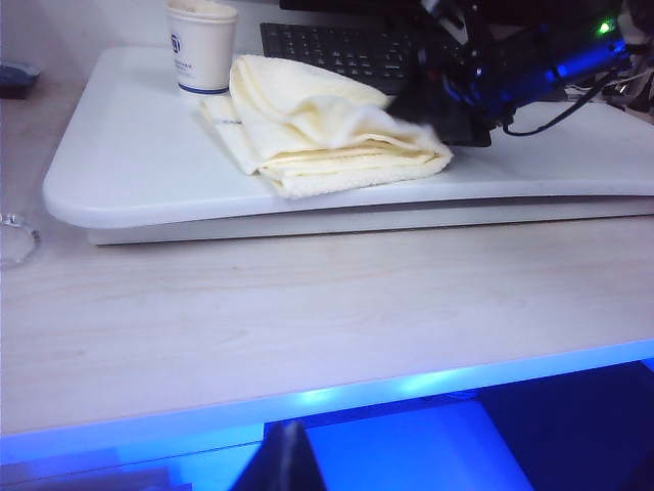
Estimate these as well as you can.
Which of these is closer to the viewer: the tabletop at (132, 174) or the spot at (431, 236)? tabletop at (132, 174)
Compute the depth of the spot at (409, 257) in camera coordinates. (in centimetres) 40.8
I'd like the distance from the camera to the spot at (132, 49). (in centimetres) 62.7
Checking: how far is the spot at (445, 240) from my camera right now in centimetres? 43.9
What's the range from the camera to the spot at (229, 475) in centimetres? 56.7
